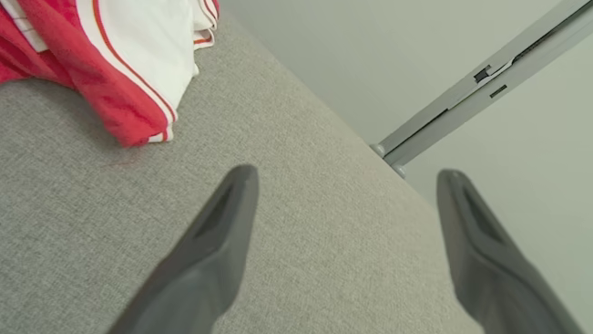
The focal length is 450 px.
Pixel (502,105) or pixel (138,271), which one's closer? -> pixel (138,271)
Which object has the greater depth, pixel (374,188) or pixel (291,193)? -> pixel (374,188)
How far does pixel (225,114) lie from the point of view of this shot? Give it in centimeters. No need to be exact. -> 33
What depth does the camera see pixel (68,111) at? Give it in centimeters. No need to be exact. -> 24
Give me the range from the camera to pixel (86,323). Give it in centimeters. No need to be exact. -> 19
